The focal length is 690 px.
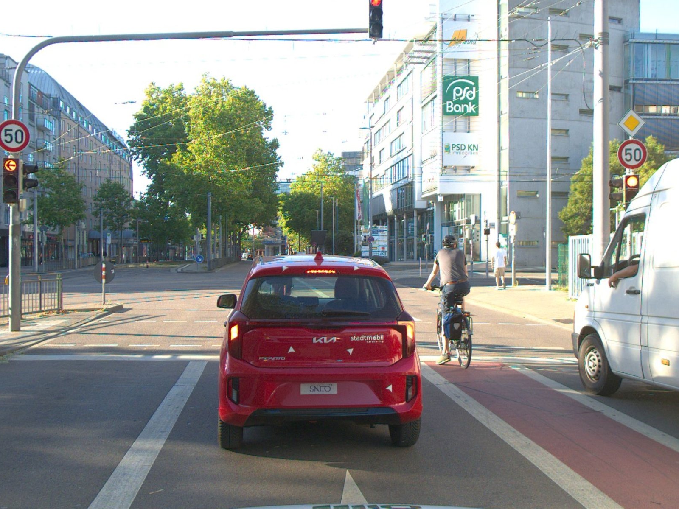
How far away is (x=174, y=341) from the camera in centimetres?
1181

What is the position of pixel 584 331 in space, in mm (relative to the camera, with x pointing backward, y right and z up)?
(-8274, 2943, -887)

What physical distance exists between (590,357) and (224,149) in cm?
5546

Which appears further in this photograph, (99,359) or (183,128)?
(183,128)

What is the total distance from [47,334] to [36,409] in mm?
6369

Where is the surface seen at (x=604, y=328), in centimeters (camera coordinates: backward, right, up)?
(-777, 299, -80)

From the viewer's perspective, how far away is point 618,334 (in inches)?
294

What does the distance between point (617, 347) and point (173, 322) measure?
993 cm

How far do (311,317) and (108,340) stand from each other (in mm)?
7623

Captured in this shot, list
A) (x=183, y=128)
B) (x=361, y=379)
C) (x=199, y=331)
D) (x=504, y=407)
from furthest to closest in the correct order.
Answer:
(x=183, y=128), (x=199, y=331), (x=504, y=407), (x=361, y=379)

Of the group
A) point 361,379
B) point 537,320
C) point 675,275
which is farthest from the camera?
point 537,320

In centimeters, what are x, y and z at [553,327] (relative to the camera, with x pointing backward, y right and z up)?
(-1518, 471, -154)

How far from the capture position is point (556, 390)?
314 inches

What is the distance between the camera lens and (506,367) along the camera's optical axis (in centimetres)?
950

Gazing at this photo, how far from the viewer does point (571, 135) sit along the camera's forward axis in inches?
2518

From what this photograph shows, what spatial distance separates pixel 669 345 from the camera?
6.48 m

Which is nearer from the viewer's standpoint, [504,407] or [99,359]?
[504,407]

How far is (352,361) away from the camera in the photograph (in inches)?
202

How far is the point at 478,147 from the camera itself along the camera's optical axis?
6708 cm

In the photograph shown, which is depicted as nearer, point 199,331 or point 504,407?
point 504,407

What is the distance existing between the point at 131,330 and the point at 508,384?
309 inches

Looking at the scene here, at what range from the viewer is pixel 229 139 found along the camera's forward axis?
64100 mm

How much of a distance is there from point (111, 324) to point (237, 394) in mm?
10379
